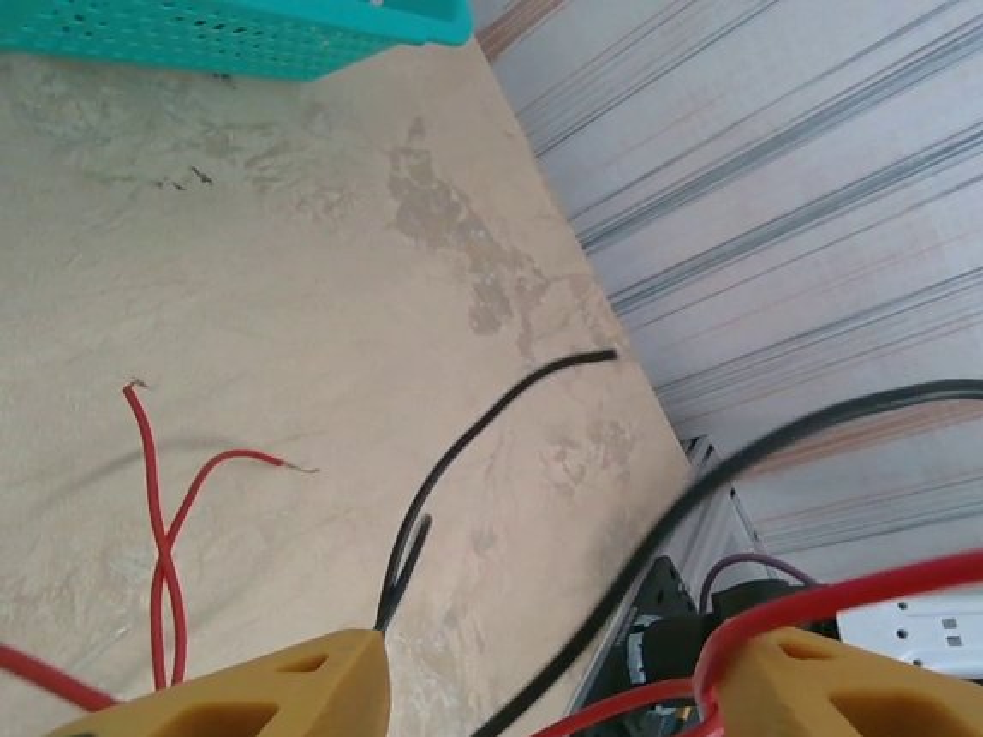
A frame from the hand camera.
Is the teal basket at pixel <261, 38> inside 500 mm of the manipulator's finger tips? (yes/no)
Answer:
Yes
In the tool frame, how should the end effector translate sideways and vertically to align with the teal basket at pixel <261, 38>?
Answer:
Left by 137 mm, then up by 91 mm
